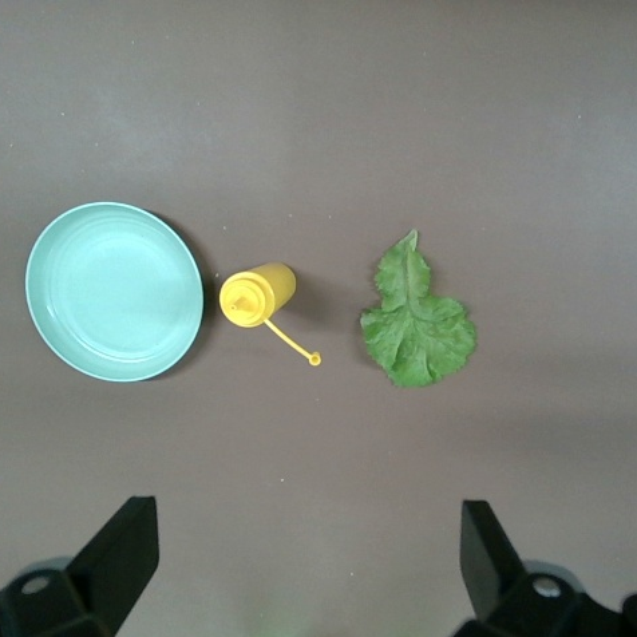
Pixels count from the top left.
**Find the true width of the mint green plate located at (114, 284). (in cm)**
About 19.8 cm

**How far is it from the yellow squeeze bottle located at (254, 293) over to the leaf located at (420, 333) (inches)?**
About 8.4 in

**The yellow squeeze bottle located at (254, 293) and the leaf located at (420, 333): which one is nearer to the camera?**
The yellow squeeze bottle

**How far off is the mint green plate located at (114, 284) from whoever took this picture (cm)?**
About 58.1 cm

